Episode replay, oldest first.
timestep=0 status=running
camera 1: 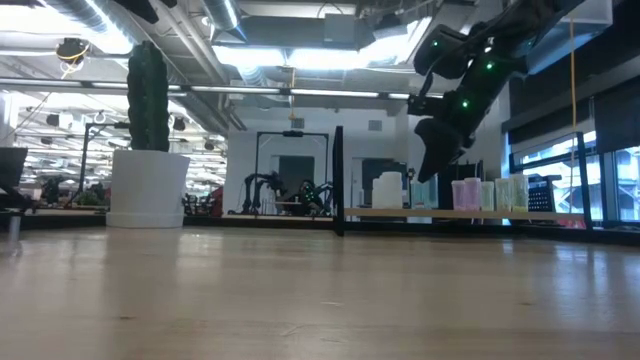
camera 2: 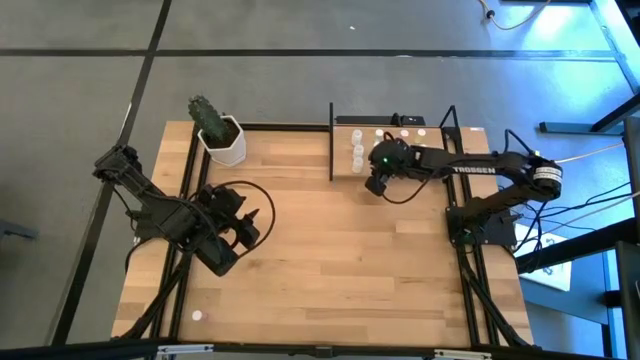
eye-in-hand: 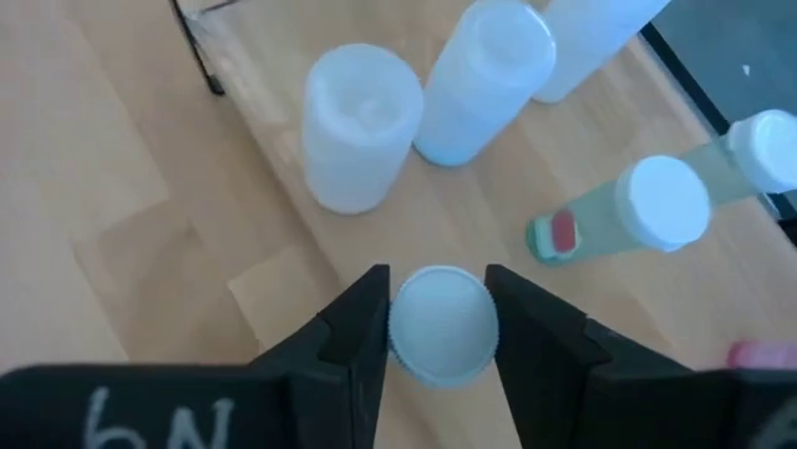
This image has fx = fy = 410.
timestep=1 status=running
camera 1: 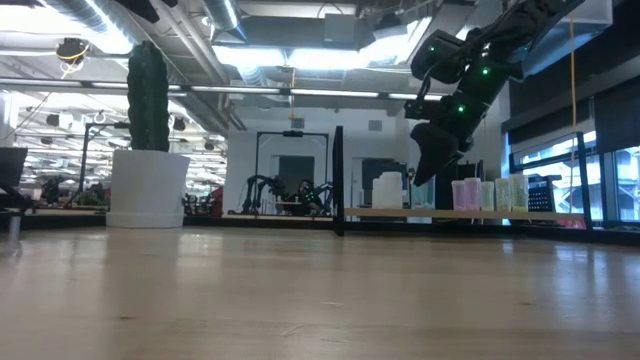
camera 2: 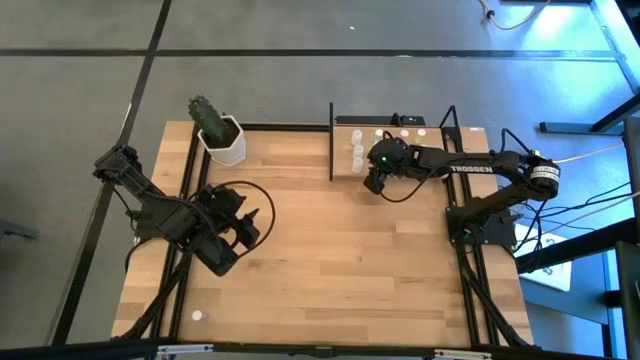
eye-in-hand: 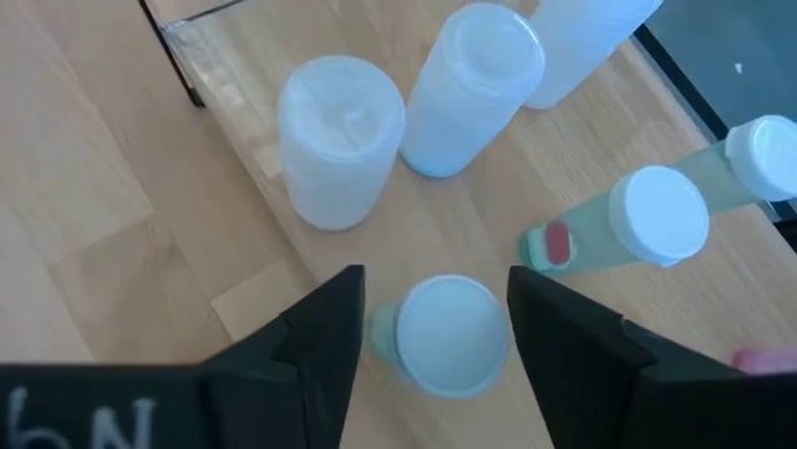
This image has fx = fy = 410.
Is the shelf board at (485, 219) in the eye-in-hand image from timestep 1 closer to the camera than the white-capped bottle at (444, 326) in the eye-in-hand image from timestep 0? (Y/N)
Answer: N
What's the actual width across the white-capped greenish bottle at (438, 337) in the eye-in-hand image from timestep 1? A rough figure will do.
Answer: about 1 inch
